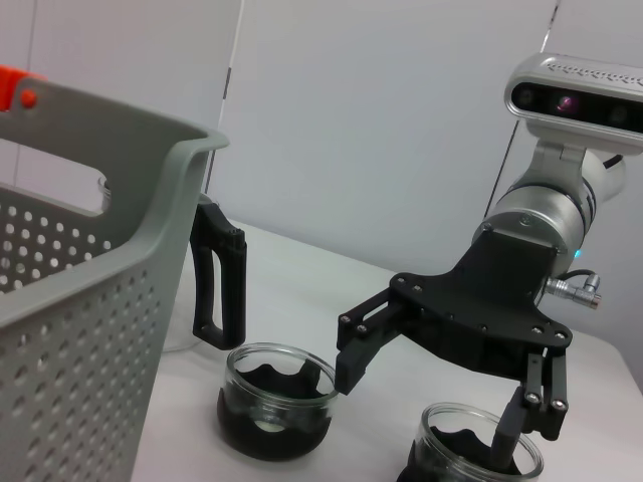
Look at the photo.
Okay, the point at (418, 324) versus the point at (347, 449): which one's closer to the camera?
point at (418, 324)

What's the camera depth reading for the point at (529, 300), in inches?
13.1

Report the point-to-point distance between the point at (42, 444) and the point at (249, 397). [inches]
6.8

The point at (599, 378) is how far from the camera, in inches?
26.3

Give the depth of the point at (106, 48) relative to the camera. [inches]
30.3

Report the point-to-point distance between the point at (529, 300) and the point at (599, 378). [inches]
15.8

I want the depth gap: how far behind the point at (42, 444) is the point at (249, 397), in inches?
6.4

